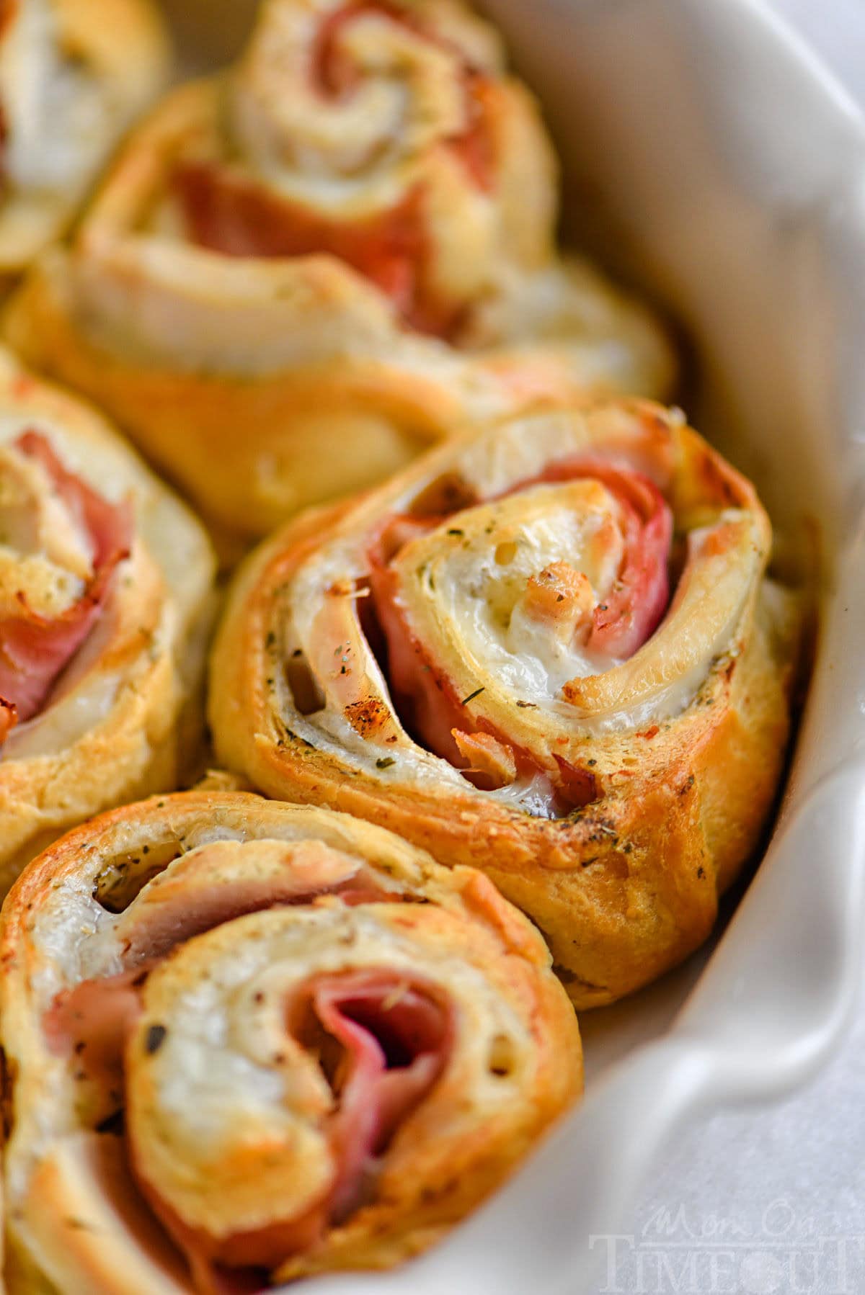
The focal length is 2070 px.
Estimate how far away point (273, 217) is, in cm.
30.4
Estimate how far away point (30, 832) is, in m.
0.250
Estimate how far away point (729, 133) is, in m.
0.292
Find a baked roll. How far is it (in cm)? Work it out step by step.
Pixel: (530, 676)
Edges: (256, 557), (774, 780)
Apparent span = √((774 − 256)² + (780 − 557)²) = 564 px
Real span ≈ 6.8 cm
Depth = focal length × real span ÷ apparent span = 2070 × 6.8 ÷ 564 = 25.0 cm
